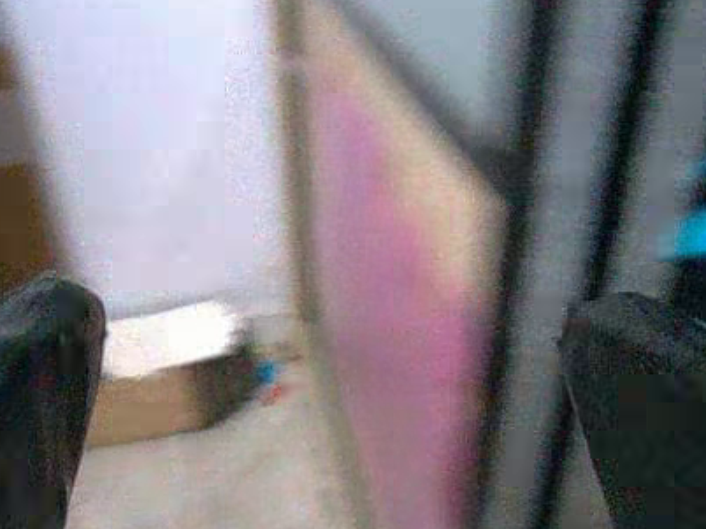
### So is pixel 297,88 further from the camera than 200 cm, would you say? Answer yes or no.
no

### How far away from the viewer does pixel 531,50 sit?
roughly 30.2 cm

### Report the depth difference of pixel 329,167 with respect to pixel 450,181.
roughly 48.2 cm

### How far does pixel 675,213 lie from the point of view of this shot?
roughly 31.0 cm

### Estimate how far from the lens pixel 673,58 is.
roughly 27.4 cm

